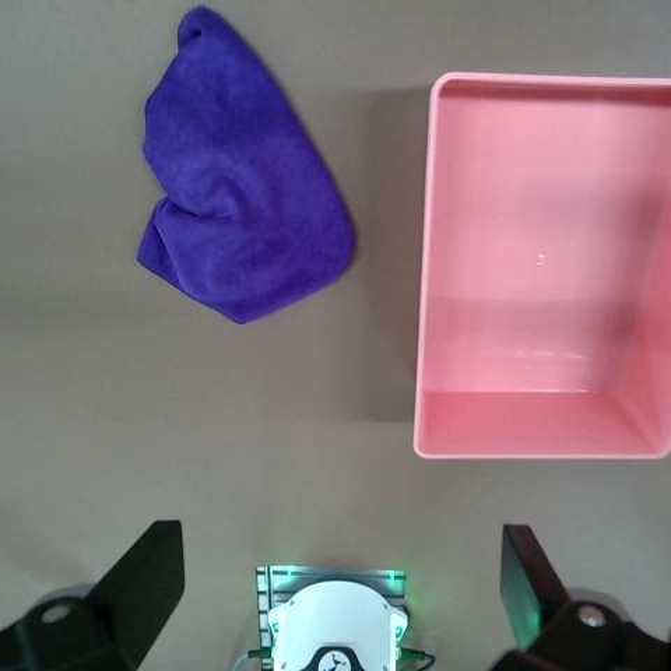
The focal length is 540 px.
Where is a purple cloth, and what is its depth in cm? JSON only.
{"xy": [248, 234], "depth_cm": 48.2}
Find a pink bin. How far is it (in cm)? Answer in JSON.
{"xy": [590, 199], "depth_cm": 48.7}
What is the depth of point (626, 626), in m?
0.102
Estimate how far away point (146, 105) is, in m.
0.444
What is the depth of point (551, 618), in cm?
10.8
